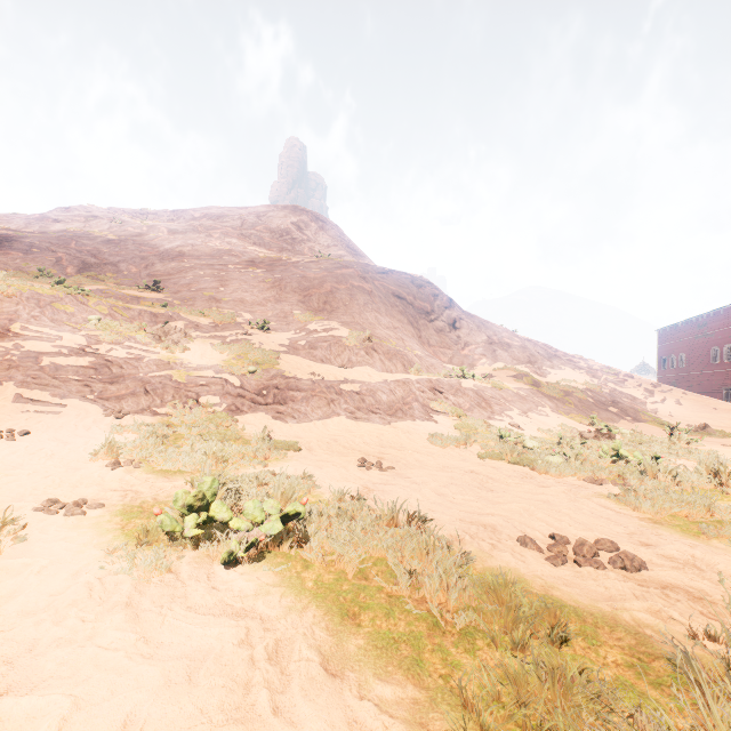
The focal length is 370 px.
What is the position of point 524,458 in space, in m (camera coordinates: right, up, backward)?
(3.05, -1.78, -7.00)

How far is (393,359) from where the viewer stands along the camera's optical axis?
47.9 feet

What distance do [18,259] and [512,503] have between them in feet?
81.0

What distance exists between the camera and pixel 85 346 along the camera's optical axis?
360 inches

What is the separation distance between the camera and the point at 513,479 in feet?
18.6

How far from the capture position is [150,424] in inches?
265

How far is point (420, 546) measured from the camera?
8.95 ft

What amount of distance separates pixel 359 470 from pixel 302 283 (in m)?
15.4

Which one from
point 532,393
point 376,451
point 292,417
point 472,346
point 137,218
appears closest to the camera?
point 376,451

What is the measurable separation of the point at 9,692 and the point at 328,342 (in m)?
12.5

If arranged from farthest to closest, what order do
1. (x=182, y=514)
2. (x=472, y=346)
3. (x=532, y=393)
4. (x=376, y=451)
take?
1. (x=472, y=346)
2. (x=532, y=393)
3. (x=376, y=451)
4. (x=182, y=514)

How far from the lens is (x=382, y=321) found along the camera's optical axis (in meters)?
19.3

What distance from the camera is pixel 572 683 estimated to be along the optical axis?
1618mm

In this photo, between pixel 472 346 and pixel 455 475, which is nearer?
pixel 455 475

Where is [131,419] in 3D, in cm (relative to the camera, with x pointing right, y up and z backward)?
(-457, -106, -716)

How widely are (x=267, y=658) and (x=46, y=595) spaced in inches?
54.4

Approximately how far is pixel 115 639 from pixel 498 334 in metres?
27.6

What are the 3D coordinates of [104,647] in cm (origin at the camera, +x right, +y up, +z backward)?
(-121, -130, -169)

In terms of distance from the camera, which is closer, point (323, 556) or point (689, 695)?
point (689, 695)

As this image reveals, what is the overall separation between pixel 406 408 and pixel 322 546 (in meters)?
7.87

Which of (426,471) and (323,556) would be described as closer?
(323,556)

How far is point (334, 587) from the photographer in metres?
2.29

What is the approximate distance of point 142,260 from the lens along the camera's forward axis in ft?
71.8
